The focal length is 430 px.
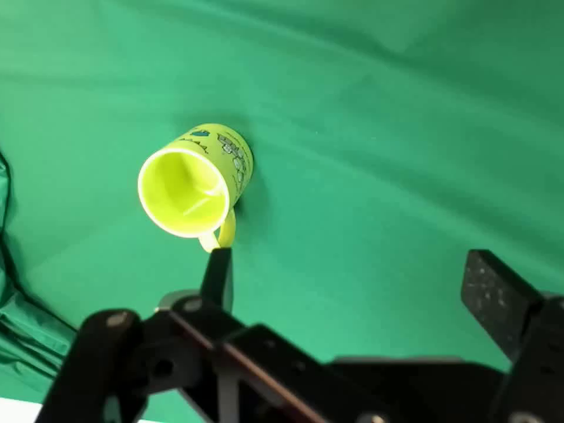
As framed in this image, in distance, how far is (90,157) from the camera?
19.23 inches

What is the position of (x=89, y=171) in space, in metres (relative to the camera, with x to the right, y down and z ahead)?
(-0.225, -0.046, 0.497)

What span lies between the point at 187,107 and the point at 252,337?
38.8 centimetres

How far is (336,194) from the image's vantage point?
45.6 cm

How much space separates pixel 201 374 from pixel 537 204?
0.411m

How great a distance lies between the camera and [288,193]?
465mm

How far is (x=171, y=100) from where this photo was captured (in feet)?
1.457

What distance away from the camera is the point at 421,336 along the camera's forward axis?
0.510 m

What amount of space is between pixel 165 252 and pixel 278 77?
251 millimetres

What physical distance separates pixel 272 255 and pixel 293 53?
222mm

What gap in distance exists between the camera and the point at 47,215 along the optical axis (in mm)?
533

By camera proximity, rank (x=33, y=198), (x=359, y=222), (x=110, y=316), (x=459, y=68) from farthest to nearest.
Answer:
(x=33, y=198) → (x=359, y=222) → (x=459, y=68) → (x=110, y=316)

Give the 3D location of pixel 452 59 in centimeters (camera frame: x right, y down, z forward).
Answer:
(14.9, -13.4, 38.4)

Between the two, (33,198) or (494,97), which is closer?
(494,97)

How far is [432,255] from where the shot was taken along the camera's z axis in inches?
18.27

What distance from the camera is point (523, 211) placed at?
0.428 meters

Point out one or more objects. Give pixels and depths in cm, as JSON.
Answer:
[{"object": "cup", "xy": [230, 158], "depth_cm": 39.9}]

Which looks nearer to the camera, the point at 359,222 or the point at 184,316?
the point at 184,316
